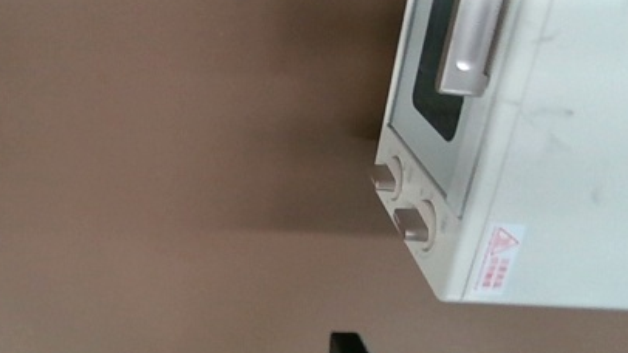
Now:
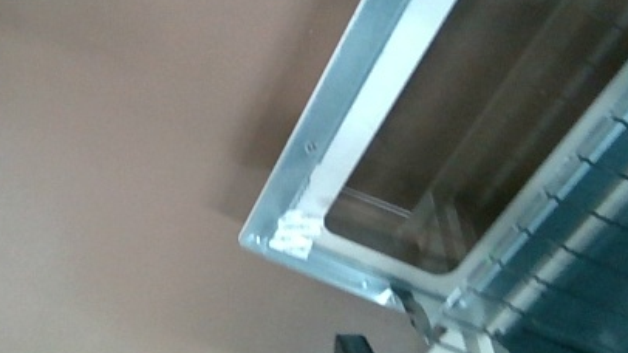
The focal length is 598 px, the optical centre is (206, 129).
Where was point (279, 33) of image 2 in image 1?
out of view
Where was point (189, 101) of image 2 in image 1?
[147, 29]
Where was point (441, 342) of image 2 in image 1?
[381, 146]
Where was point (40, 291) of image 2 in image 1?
[84, 232]
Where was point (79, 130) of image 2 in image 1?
[78, 80]
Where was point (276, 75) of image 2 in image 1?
out of view
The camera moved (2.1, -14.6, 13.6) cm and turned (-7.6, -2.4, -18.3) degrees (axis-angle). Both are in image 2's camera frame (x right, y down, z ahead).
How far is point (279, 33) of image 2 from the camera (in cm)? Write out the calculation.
In image 1: out of view, so can't triangulate
Estimated depth ≈ 34.4 cm
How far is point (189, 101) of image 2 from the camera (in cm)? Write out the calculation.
In image 1: (147, 29)
Lens distortion: small
With the camera's turn undone = (147, 29) rotated by (7.6, 2.4, 18.3) degrees = (219, -63)
Disparity in y = -63 - 101 = -164 px
Pixels from centre = -63 - 129 = -192 px
Depth = (focal length * move down - pixels from centre * move ahead) / disparity = (598 * (-14.6) - (-192) * 13.6) / (-164) = (-8730.8 - (-2611.2)) / (-164) = -6119.6 / (-164) = 37.3 cm
